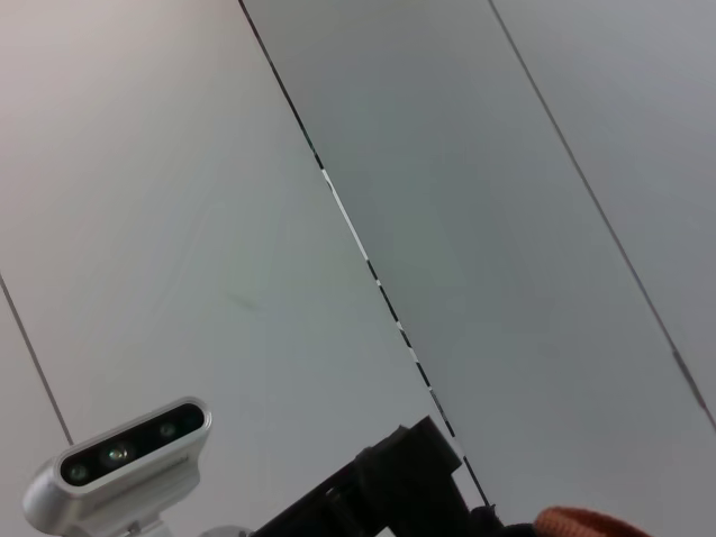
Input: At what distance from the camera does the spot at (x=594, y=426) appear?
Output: 70.5 cm.
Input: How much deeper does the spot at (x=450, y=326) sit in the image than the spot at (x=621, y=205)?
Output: 22.3 cm.
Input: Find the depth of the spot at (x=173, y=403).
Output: 34.0 cm.
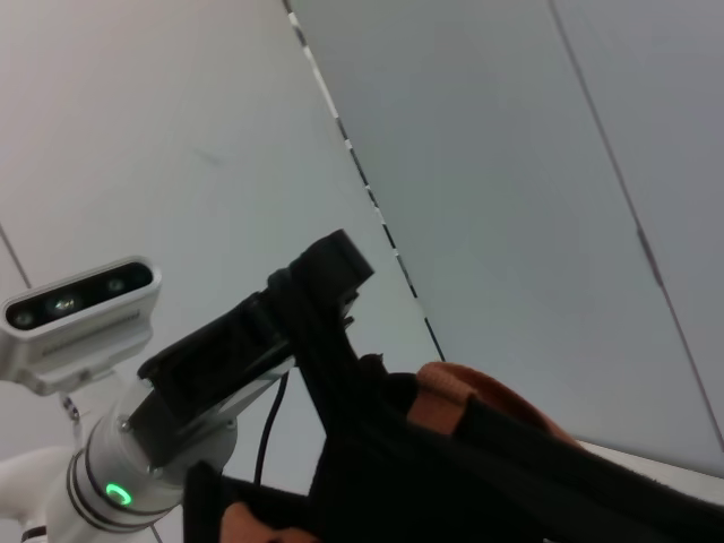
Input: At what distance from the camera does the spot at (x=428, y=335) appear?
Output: 97.2 cm.
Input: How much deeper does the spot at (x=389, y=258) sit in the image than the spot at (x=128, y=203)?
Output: 14.5 cm.
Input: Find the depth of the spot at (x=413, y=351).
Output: 96.2 cm.
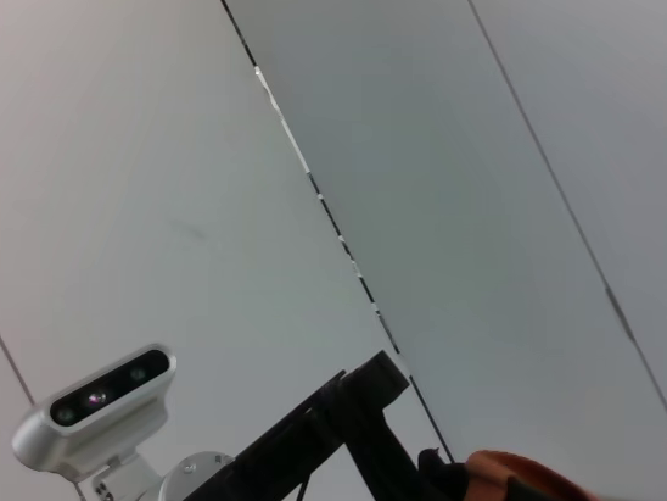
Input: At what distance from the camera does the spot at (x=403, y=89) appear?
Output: 78.7 cm.
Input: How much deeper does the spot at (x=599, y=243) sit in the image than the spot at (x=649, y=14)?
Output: 12.4 cm.
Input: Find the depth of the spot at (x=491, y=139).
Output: 70.9 cm.
